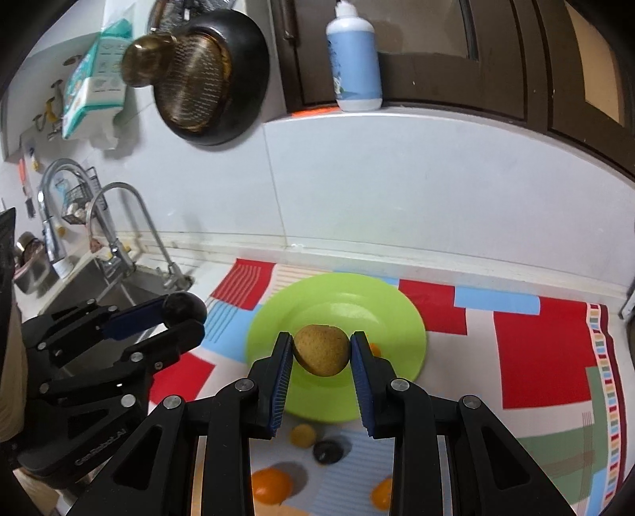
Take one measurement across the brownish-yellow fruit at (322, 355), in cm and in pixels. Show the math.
Physical size ≈ 2.6 cm
Opposite edges: (322, 324), (322, 377)
Size in pixels = 377 - 324 = 53 px
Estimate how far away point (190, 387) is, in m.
0.254
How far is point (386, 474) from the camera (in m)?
0.164
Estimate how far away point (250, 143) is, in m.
0.302
